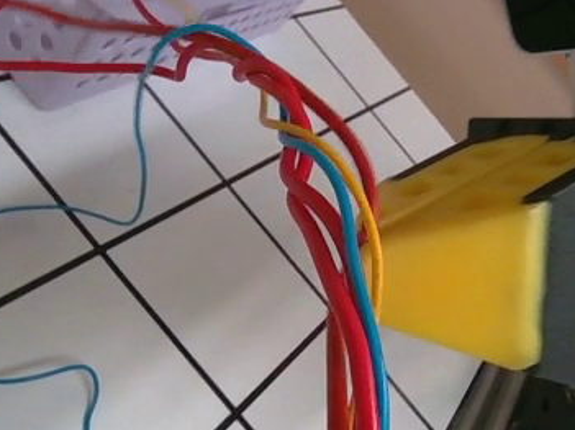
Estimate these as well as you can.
Point (395, 262) lies at roughly 12.5 cm from the camera.
Point (302, 406) lies at roughly 32.7 cm from the camera.
Point (51, 59) lies at roughly 31.4 cm from the camera.
Point (190, 201) lies at roughly 36.2 cm from the camera.
